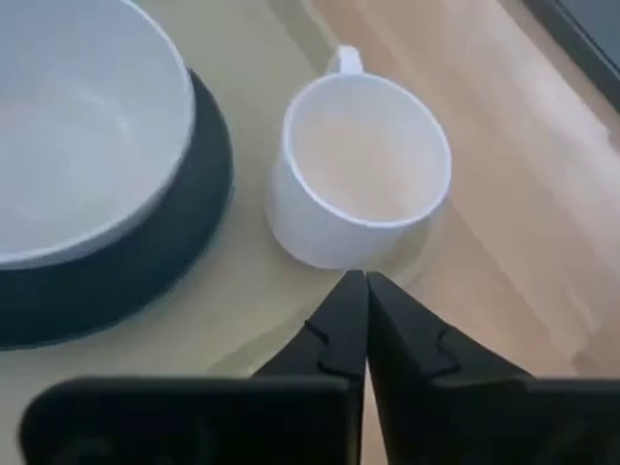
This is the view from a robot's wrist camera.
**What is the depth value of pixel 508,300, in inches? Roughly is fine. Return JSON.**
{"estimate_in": 12}

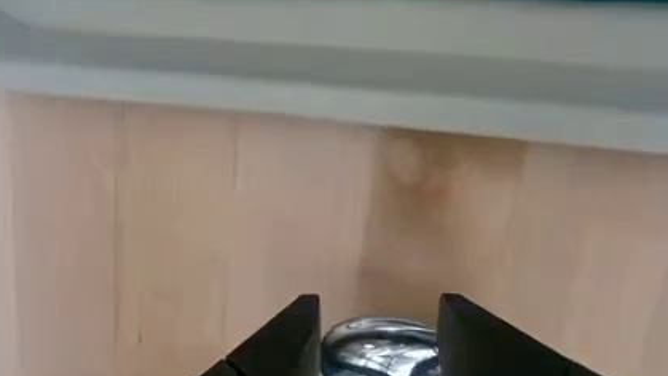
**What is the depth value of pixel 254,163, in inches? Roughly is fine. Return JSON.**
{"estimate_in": 7}

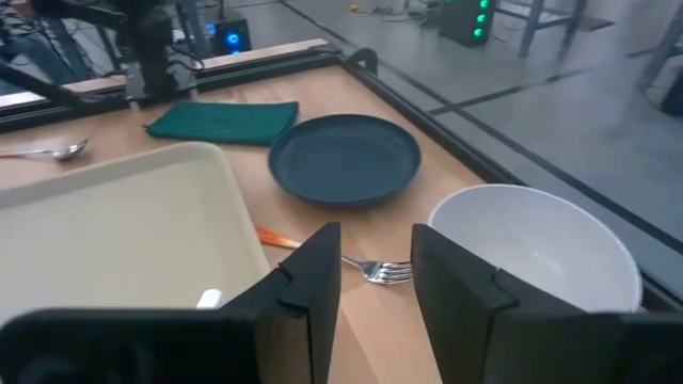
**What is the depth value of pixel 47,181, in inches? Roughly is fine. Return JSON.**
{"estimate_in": 18}

